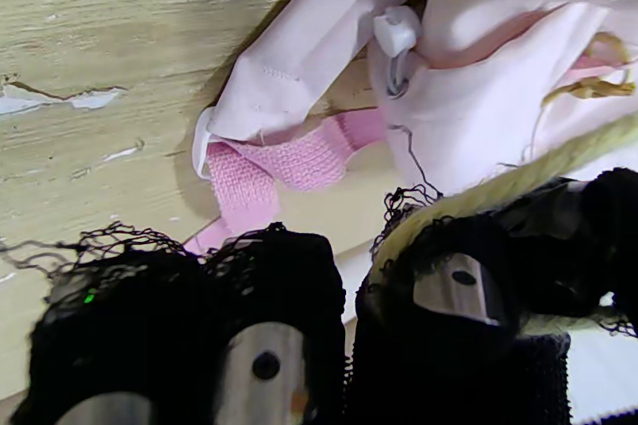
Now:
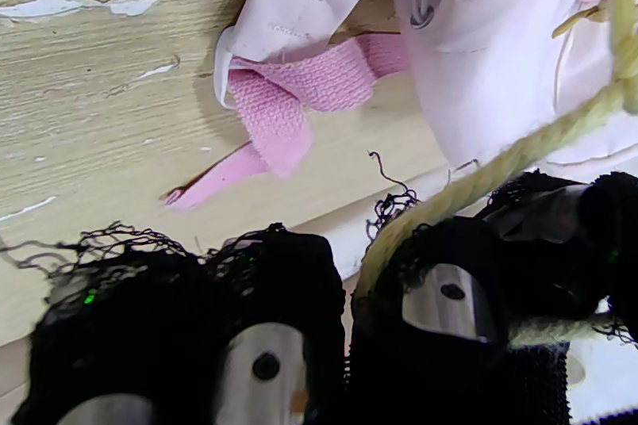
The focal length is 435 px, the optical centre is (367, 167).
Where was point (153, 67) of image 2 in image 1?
[117, 151]
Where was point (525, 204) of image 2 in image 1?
on the gripper
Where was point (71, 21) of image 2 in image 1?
[31, 117]
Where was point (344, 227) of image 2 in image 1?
hidden
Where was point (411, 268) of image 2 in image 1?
on the gripper
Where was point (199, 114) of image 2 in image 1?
[166, 189]
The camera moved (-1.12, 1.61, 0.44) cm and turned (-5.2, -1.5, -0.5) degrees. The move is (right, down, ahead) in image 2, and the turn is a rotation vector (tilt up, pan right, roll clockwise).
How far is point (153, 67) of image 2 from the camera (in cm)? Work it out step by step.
Same point in image 1: (117, 151)
Lens distortion: small
Corrected for the turn = (117, 151) rotated by (5.2, 1.5, 0.5) degrees = (130, 110)
Shift in y = 110 - 67 = 43 px
Pixels from centre = 110 - 167 = -57 px
Depth = (focal length × move down - pixels from centre × move ahead) / shift = (435 × 1.61 - (-57) × 0.44) / 43 = (700.35 - (-25.08)) / 43 = 725.43 / 43 = 16.9 cm
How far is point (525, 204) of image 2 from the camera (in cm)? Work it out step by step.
Same point in image 1: it moves with the camera, so can't triangulate
Depth by eye ≈ 9.1 cm
